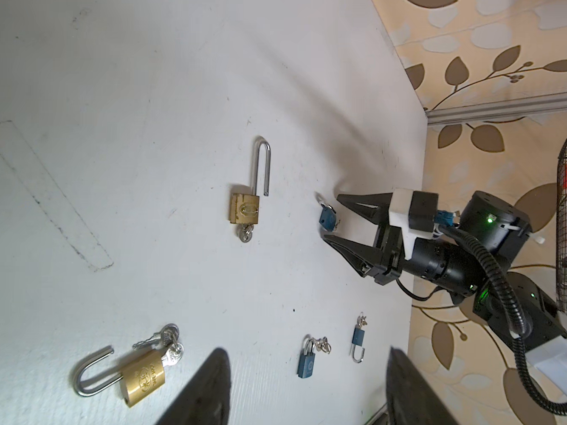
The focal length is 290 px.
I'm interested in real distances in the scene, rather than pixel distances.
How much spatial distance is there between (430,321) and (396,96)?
1.934 feet

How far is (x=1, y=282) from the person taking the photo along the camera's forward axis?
0.159m

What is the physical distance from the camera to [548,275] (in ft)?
2.066

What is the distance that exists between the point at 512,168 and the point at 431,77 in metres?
0.326

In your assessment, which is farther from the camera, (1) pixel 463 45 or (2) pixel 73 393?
(1) pixel 463 45

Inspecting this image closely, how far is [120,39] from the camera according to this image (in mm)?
192

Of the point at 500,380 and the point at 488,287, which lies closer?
the point at 488,287

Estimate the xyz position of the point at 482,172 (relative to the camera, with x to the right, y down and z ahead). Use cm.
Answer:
(57.3, -10.8, 76.2)

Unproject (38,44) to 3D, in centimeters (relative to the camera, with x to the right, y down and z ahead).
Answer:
(-13.1, -8.4, 16.3)

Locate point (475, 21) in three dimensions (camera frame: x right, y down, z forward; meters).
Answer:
(0.376, -0.350, 0.511)

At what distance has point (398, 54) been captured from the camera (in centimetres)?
64.0

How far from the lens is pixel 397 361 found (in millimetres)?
84

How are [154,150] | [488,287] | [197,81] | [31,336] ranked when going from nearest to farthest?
[31,336]
[154,150]
[197,81]
[488,287]

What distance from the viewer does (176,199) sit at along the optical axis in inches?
8.93

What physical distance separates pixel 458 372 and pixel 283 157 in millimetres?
766

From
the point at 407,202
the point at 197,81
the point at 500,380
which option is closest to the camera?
the point at 197,81

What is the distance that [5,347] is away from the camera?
6.36 inches

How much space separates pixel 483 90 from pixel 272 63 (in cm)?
69.6

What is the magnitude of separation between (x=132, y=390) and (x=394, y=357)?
18.6cm

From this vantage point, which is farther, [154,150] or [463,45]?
[463,45]

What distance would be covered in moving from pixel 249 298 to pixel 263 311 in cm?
2.6

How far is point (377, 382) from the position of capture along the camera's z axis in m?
0.575

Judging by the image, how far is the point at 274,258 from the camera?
0.316 m
